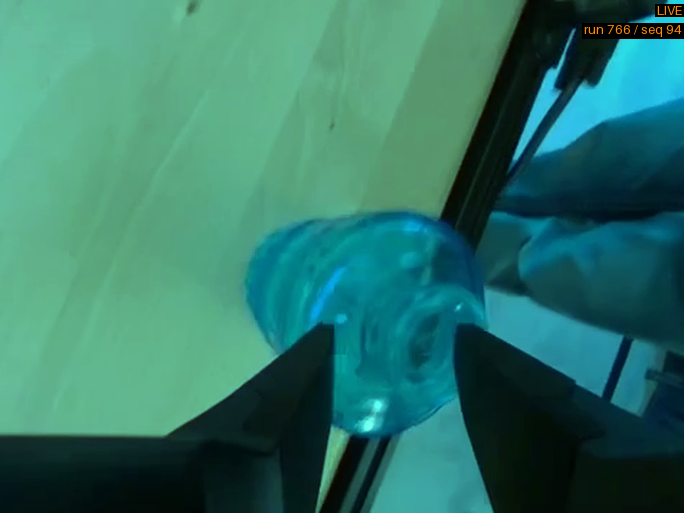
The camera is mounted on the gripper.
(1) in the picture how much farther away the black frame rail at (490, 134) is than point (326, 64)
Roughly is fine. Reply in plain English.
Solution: Estimated 4 centimeters.
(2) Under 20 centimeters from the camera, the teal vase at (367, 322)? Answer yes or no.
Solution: Yes
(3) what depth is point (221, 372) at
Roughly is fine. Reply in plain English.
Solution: Maybe 20 centimeters.
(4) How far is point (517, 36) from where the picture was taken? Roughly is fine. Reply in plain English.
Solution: I'd say 25 centimeters.
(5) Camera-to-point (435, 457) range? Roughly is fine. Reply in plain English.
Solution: 135 centimeters from the camera.
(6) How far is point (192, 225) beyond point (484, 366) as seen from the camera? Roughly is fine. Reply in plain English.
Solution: Depth difference is 10 centimeters.
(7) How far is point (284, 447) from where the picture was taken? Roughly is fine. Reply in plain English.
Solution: 6 centimeters or so.
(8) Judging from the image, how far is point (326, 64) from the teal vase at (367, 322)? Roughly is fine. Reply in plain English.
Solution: Estimated: 12 centimeters.
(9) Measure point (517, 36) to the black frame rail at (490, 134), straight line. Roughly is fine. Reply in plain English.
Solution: That's roughly 6 centimeters.
